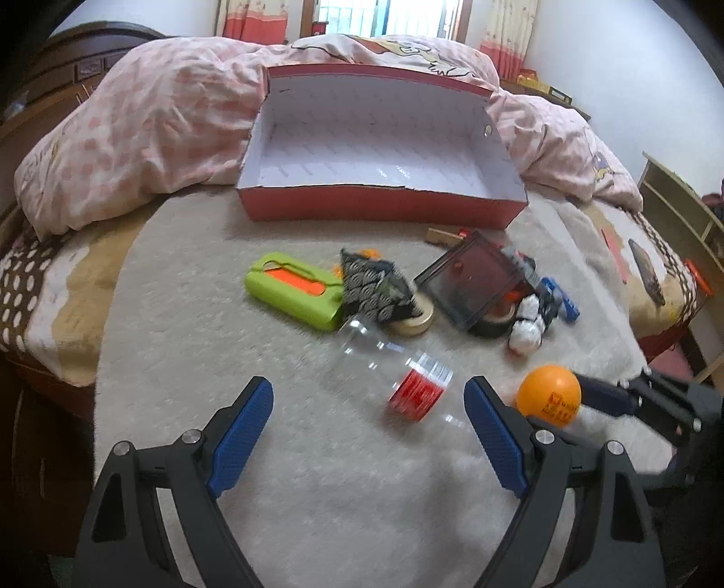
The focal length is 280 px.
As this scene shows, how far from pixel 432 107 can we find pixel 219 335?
0.347 m

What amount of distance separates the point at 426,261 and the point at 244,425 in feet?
0.608

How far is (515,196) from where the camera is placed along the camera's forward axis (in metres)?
0.253

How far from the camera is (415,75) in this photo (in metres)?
0.238

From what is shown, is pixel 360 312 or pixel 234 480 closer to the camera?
pixel 234 480

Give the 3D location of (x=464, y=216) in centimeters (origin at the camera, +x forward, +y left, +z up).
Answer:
(25.4, -9.5, 8.6)

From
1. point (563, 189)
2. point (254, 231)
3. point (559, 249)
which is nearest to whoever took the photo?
point (254, 231)

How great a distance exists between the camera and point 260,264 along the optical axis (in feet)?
0.589

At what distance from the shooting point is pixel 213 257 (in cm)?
20.5

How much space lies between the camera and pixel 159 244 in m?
0.211

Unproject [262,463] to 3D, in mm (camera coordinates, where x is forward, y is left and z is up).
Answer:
(114, 52, -79)

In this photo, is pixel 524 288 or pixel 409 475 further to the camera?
pixel 524 288

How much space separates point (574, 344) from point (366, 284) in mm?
181

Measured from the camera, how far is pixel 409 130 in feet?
1.034

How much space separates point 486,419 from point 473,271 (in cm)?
11.2

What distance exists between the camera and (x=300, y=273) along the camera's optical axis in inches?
7.10

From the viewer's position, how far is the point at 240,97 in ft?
0.791

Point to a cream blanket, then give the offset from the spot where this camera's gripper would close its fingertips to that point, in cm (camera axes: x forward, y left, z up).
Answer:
[190,362], offset (1.4, 11.0, -0.2)
